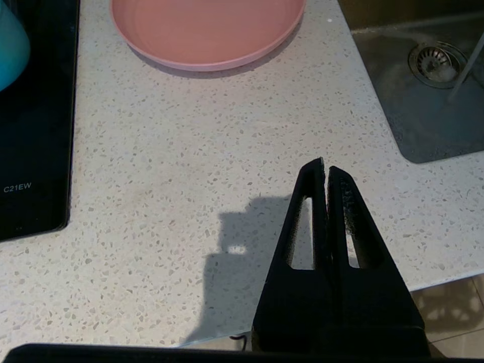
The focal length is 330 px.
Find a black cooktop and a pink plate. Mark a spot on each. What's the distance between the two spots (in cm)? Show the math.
Black cooktop: at (18, 150), depth ≈ 29.1 cm
Pink plate: at (207, 27), depth ≈ 35.3 cm
Offset across the image ≈ 20.8 cm
Depth offset = 35.3 - 29.1 = 6.2 cm
Distance = √(offset across the image² + depth offset²) = √(20.8² + 6.2²) = 21.7 cm
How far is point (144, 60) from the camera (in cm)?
34.0
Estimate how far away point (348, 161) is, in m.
0.302
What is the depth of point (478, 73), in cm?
60.3
